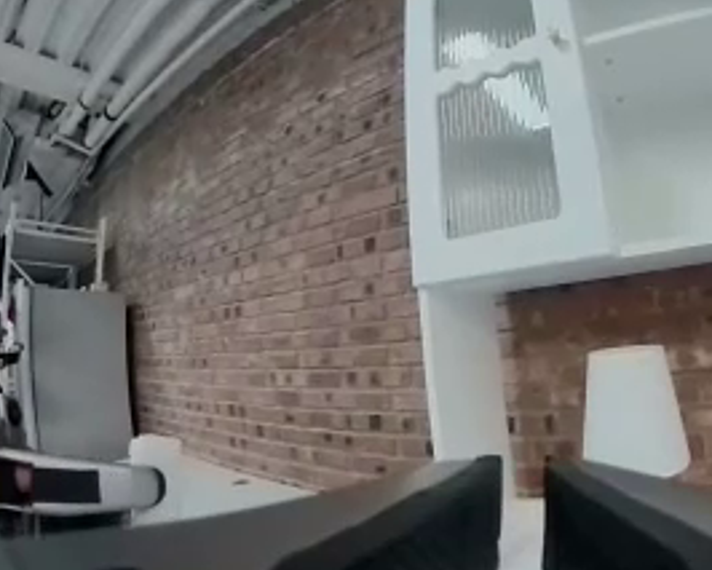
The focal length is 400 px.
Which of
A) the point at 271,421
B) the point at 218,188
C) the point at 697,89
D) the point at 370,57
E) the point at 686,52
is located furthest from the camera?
the point at 218,188

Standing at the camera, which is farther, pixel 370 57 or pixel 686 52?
pixel 370 57

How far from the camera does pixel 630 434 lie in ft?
1.41

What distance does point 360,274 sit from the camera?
3.845 feet

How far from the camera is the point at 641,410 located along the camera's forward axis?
0.43 m

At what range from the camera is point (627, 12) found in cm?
60.7

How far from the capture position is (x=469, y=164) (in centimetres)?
56.8

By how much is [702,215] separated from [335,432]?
1102 mm

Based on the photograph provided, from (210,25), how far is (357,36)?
90.1cm

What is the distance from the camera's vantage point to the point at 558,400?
756mm

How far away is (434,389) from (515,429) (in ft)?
1.15

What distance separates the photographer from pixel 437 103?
61.4cm

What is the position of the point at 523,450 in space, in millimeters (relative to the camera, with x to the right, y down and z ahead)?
(340, 373, 806)

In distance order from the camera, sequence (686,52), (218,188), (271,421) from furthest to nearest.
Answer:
(218,188) → (271,421) → (686,52)

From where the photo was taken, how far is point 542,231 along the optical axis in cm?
47.7

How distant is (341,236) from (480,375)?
26.18 inches

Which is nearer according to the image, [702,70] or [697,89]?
[702,70]

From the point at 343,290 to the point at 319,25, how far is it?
1039mm

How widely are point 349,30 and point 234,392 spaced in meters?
1.36

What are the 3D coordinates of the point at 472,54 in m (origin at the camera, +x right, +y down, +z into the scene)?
(0.163, -0.371, 0.578)

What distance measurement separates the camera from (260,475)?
1.48 meters

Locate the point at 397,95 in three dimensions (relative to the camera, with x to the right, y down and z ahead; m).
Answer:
(0.094, -0.552, 1.133)

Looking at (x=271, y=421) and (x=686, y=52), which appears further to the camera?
(x=271, y=421)
